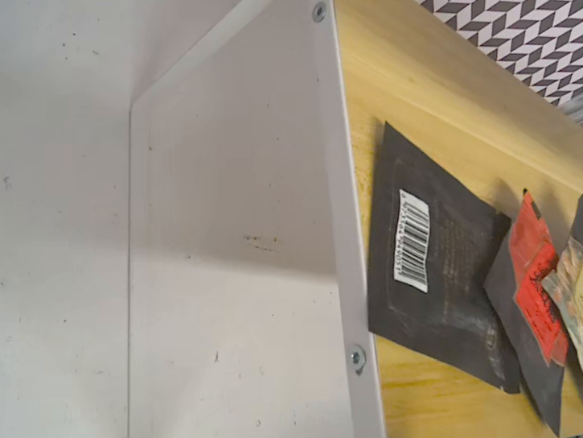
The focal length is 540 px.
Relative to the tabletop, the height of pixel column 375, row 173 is seventeen centimetres.
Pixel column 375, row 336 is seventeen centimetres above the tabletop.
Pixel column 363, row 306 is seventeen centimetres above the tabletop.
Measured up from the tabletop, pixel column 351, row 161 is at seventeen centimetres.
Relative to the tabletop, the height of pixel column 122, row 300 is zero centimetres.
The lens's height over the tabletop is twenty-eight centimetres.
